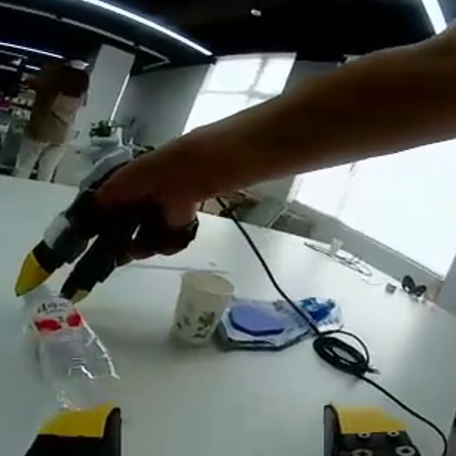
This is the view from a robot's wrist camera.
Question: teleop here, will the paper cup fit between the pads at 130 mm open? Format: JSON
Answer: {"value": true}

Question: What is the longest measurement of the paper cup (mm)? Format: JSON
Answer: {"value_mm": 100}

